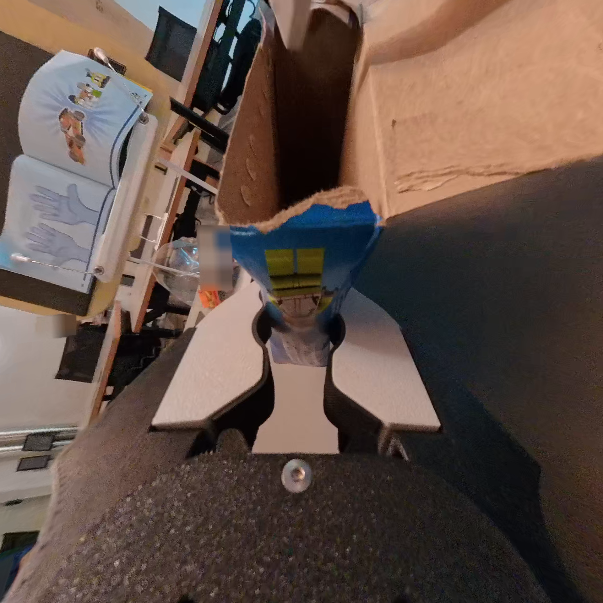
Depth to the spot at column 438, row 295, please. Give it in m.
About 0.163 m.
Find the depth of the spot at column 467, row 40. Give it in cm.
Around 6.5 cm.
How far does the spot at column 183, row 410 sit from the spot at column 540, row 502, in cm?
The distance is about 15.3 cm.
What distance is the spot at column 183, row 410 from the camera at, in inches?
Roughly 2.5 in from the viewpoint.
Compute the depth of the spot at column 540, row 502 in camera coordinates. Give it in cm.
I'd say 11.0 cm.
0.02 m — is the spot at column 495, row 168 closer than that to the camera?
No.
